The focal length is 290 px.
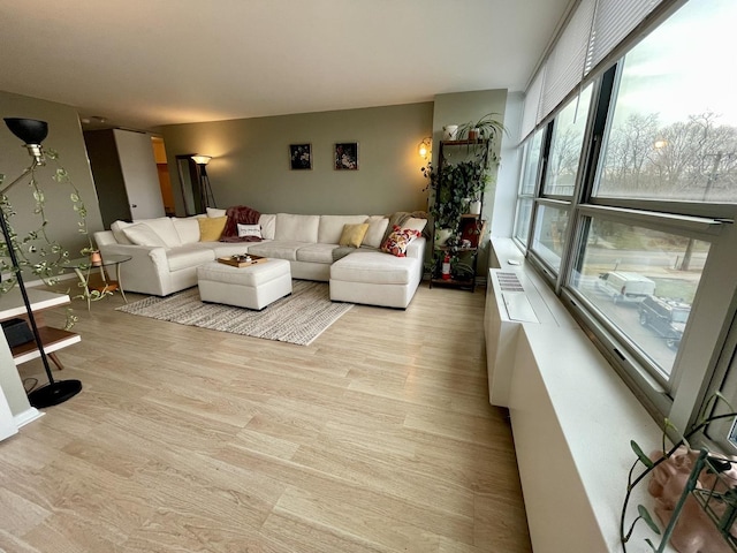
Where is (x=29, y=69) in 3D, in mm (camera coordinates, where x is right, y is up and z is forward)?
(-3333, 2032, 2832)

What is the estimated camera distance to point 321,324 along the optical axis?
105 inches

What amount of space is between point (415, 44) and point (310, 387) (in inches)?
109

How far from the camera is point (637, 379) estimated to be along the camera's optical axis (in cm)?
94

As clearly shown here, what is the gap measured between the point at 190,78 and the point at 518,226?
4100 mm

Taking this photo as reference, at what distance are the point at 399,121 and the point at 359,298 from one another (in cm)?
263

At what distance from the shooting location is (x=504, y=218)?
3.81m

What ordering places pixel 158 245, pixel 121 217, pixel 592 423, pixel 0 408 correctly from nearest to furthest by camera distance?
pixel 592 423 → pixel 0 408 → pixel 158 245 → pixel 121 217

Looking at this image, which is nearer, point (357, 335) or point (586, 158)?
point (586, 158)

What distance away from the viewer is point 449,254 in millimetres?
3705

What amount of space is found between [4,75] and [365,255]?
163 inches

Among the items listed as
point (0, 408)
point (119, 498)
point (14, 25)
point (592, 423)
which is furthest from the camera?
point (14, 25)

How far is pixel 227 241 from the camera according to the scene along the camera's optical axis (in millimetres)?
4371

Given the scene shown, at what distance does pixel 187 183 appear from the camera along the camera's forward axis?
5551 millimetres

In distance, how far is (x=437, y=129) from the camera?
12.1 ft

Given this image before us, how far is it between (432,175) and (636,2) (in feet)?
8.60

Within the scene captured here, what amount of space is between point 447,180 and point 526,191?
918 millimetres

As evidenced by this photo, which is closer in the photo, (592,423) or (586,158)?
(592,423)

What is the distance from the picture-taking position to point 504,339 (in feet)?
4.87

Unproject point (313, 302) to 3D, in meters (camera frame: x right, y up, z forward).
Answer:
(-0.61, -0.29, 3.22)

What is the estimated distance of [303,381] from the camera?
6.17ft

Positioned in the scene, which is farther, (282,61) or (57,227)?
(57,227)

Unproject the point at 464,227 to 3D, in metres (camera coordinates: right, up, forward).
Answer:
(1.26, 0.64, 3.78)
